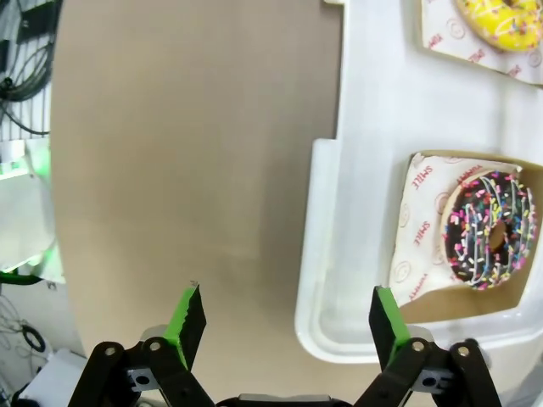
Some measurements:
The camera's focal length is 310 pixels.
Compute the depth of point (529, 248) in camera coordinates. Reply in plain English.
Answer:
Close to 191 mm.
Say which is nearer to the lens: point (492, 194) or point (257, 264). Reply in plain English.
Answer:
point (492, 194)
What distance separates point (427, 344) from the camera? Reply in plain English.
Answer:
94 mm from the camera.
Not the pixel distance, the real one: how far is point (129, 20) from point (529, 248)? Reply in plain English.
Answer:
Estimated: 386 mm.
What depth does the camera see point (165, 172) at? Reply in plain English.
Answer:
About 235 mm from the camera.
